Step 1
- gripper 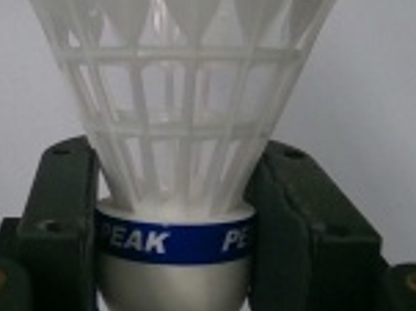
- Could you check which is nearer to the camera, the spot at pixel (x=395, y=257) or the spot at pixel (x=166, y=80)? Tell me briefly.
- The spot at pixel (x=166, y=80), it seems.
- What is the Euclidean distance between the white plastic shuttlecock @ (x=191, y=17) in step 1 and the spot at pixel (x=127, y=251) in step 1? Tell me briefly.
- 34 millimetres or so.
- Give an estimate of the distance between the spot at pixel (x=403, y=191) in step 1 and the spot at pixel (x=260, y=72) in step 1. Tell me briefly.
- Roughly 198 millimetres.
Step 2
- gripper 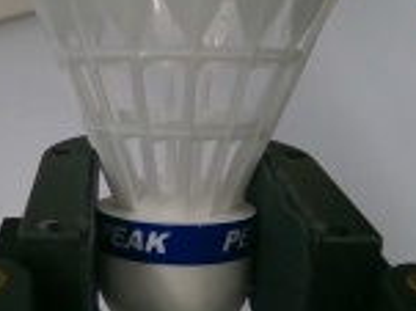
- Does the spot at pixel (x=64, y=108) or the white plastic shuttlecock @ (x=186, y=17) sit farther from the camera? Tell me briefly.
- Looks like the spot at pixel (x=64, y=108).
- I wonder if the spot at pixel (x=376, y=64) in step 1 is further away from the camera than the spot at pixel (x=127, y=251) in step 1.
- yes
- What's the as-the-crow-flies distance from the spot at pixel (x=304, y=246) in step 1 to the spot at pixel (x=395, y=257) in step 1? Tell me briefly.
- Estimated: 188 millimetres.
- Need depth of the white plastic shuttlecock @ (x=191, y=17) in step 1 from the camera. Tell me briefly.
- The camera is 75 millimetres from the white plastic shuttlecock @ (x=191, y=17) in step 1.
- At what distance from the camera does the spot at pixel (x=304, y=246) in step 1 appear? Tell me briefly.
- Looks like 77 millimetres.
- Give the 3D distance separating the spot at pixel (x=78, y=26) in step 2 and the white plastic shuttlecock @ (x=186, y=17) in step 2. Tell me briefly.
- ~14 millimetres
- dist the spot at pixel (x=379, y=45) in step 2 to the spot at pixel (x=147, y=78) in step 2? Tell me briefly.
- It comes to 311 millimetres.
